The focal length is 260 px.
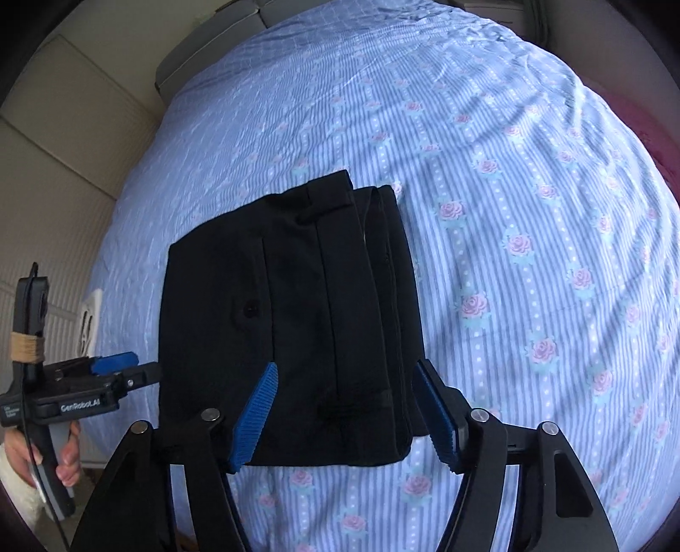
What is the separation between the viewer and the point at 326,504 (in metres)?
0.172

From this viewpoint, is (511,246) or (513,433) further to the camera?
(511,246)

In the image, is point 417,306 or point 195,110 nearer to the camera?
point 417,306

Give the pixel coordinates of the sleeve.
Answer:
(17, 488)

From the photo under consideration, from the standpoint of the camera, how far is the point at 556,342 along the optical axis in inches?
5.73

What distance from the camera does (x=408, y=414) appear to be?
6.49 inches

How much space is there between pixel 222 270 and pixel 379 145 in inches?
9.10

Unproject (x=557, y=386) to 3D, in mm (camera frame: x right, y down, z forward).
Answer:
(157, 71, 135)

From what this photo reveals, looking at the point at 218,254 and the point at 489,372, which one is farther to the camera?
the point at 218,254

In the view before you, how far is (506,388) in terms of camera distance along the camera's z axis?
15.3cm

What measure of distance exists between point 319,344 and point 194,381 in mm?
169

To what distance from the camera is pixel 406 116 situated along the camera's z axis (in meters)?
0.268

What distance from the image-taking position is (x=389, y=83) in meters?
0.310

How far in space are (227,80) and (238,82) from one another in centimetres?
20.3

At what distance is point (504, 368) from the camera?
0.158 metres

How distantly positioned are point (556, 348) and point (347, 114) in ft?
1.219

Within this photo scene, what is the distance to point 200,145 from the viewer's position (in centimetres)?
49.1

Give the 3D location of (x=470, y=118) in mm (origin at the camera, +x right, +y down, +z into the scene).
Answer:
(149, -203, 234)
